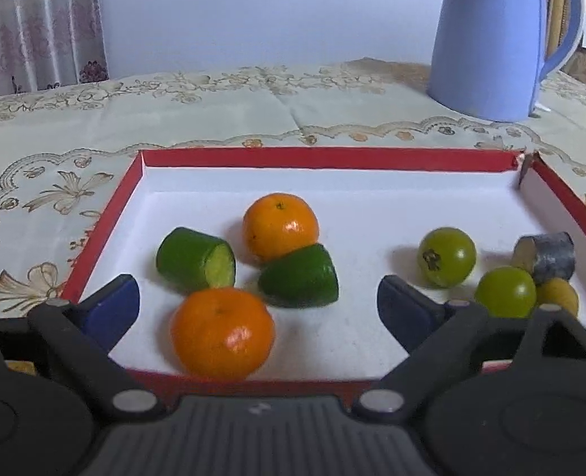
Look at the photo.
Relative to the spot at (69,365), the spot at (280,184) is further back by 0.238 meters.
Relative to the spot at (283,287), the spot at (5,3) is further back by 0.526 meters.
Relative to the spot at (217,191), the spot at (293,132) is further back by 0.091 meters.
